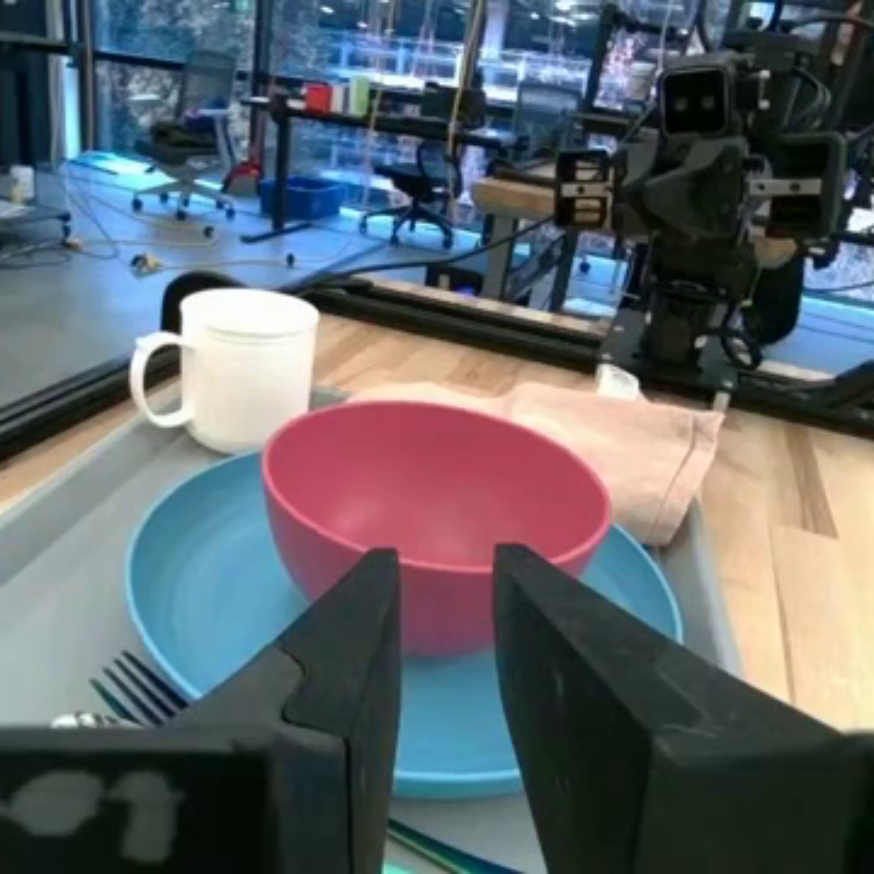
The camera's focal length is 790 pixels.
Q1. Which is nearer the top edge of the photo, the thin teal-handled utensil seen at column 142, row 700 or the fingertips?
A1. the fingertips

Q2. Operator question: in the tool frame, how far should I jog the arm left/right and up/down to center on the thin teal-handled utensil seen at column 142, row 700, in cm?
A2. left 10.9 cm, down 15.3 cm

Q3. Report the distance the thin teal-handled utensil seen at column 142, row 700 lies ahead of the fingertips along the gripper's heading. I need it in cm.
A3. 16.9 cm

